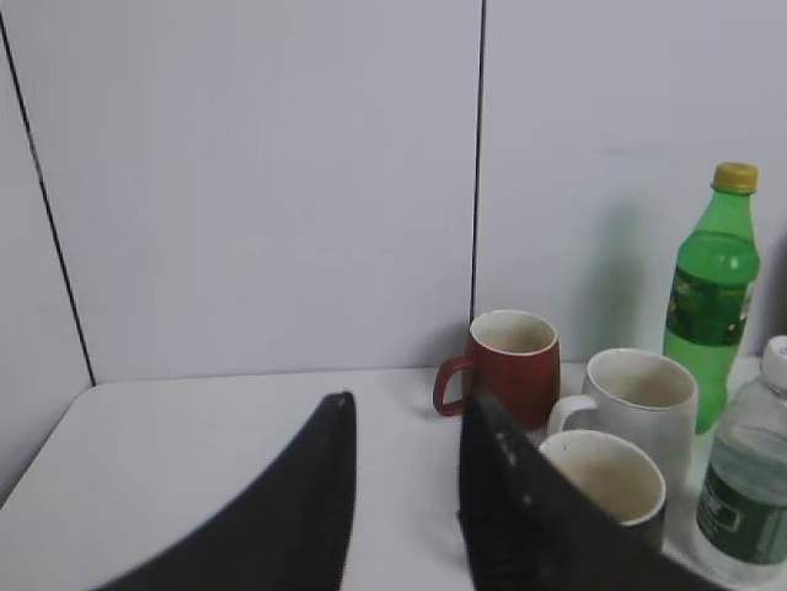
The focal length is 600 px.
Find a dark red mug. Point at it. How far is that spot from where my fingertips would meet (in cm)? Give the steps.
Where the fingertips would meet: pixel (407, 453), depth ~ 12.0 cm
Dark red mug: pixel (512, 357), depth ~ 52.1 cm
Ahead = object depth - fingertip depth = 52.1 - 12.0 = 40.1 cm
Right of the fingertips ~ 9.9 cm
Down from the fingertips ~ 3.6 cm
Distance = sqrt(ahead**2 + right**2 + down**2) = sqrt(40.1**2 + 9.9**2 + 3.6**2) = 41.5 cm
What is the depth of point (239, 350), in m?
0.635
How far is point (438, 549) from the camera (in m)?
0.441
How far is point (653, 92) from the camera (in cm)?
55.2
